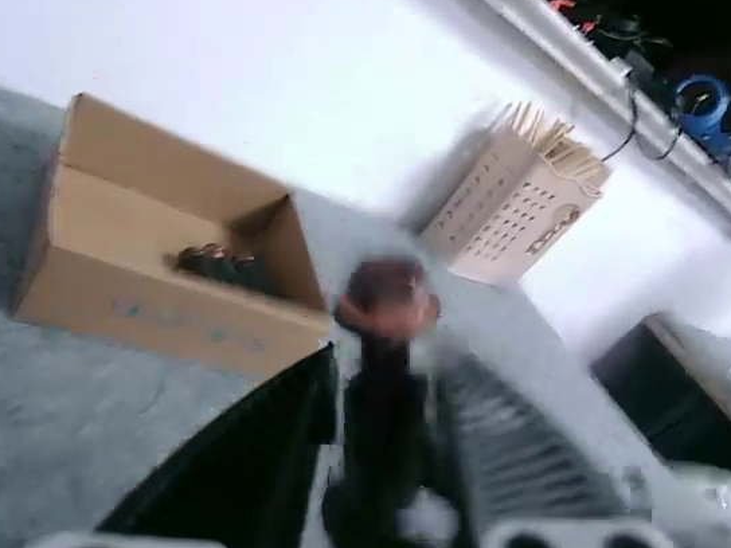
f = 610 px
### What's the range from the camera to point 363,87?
Close to 529 mm.

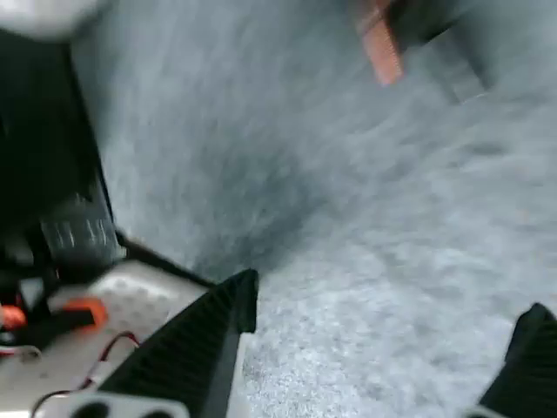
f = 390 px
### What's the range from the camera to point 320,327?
Close to 233 mm.

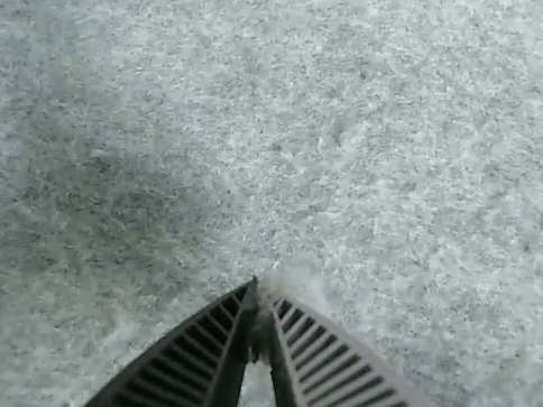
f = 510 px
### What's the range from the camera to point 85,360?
Close to 165 mm.

